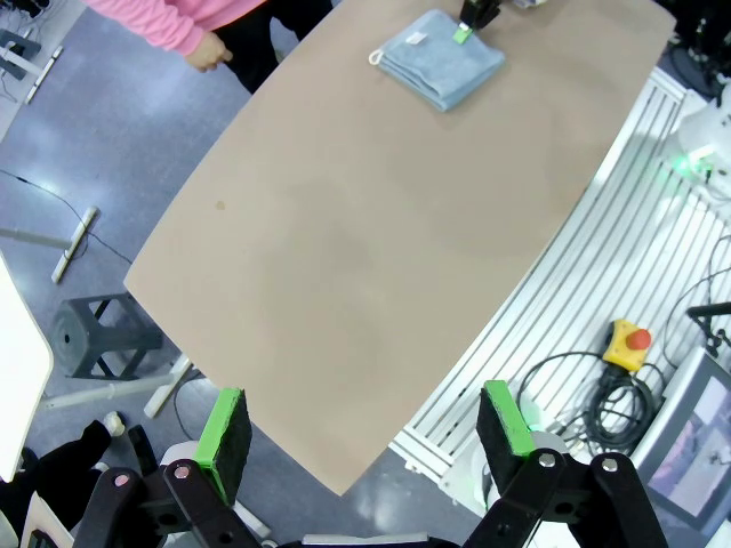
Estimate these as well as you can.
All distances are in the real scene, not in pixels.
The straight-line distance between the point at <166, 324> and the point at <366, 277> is 40 centimetres.
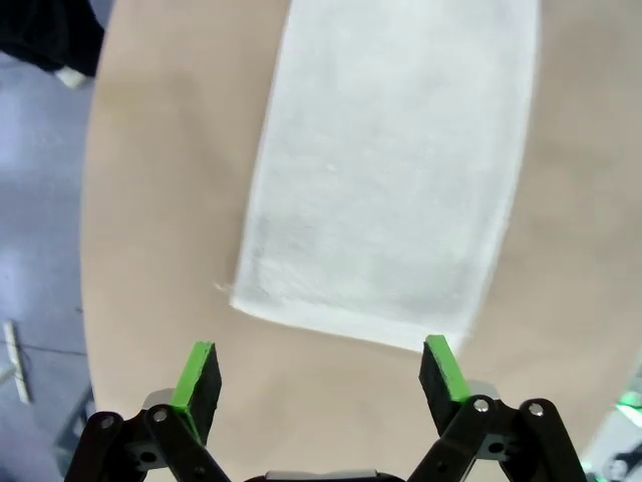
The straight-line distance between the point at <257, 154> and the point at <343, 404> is 22 centimetres.
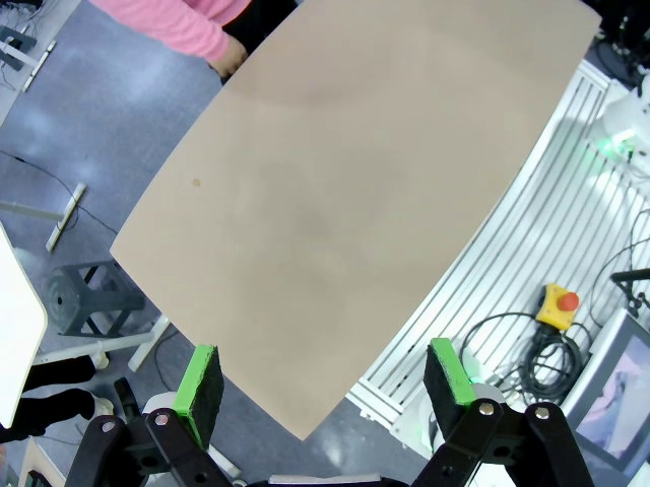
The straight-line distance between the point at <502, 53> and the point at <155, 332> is 178 centimetres.
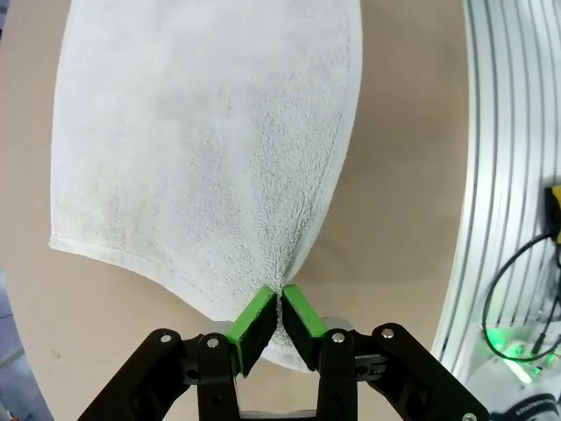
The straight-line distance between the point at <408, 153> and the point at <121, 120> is 27 centimetres.
